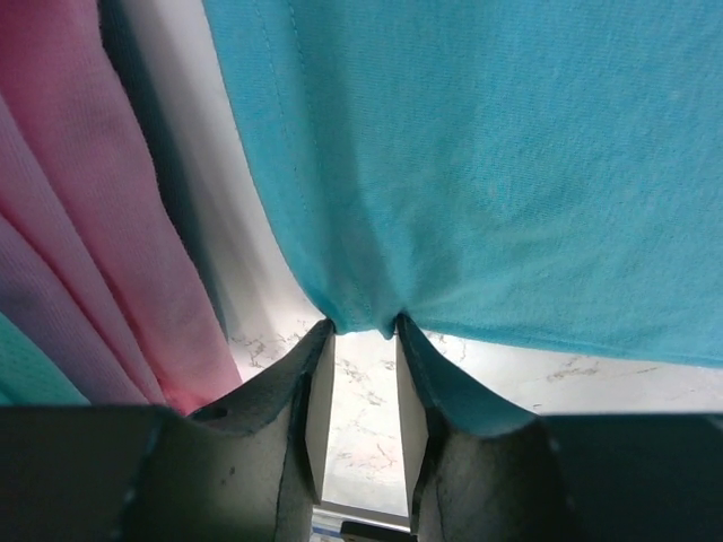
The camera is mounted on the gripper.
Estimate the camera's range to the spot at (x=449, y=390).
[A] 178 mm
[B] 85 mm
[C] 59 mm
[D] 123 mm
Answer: B
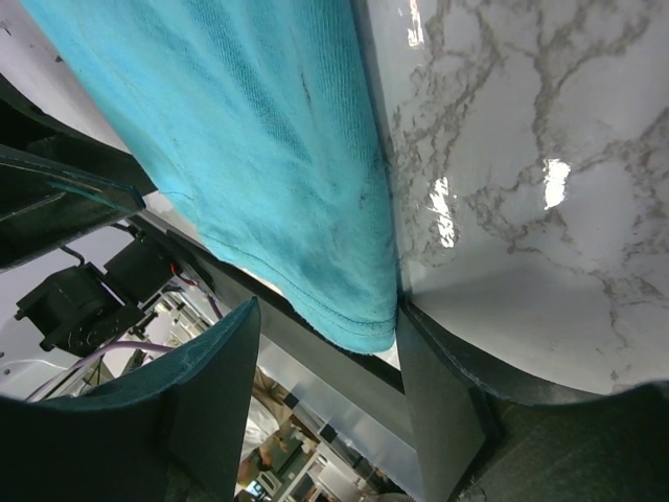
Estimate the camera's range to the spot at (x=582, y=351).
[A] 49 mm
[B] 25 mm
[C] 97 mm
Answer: C
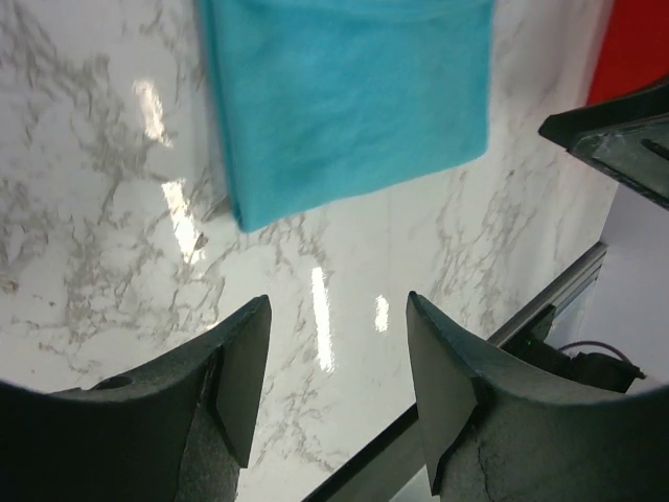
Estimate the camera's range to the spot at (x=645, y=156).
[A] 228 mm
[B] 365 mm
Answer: A
